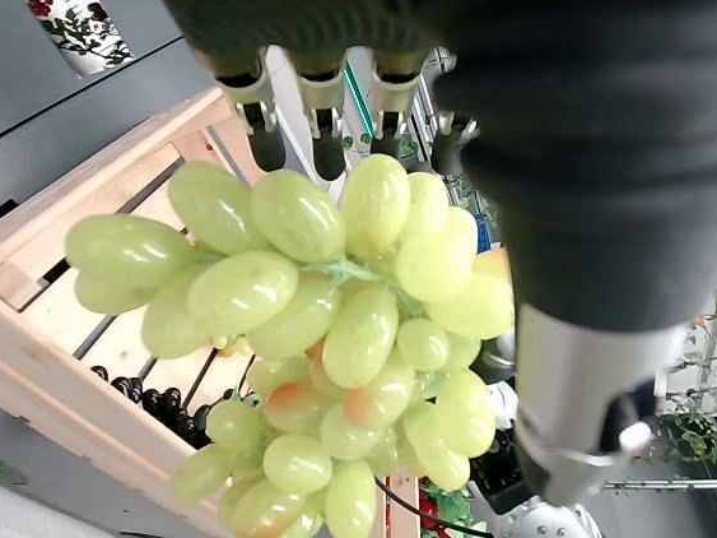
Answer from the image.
the spot at pixel (317, 70) range from camera = 0.131 m
the spot at pixel (558, 328) depth = 0.064 m
sensor-to-spot at pixel (390, 366) distance = 0.116 m
nearest to cam (the spot at pixel (7, 96)|the spot at pixel (261, 343)) = the spot at pixel (261, 343)
the spot at pixel (232, 432) camera distance = 0.154 m
range the spot at pixel (7, 96) to the spot at pixel (390, 366) = 0.455 m
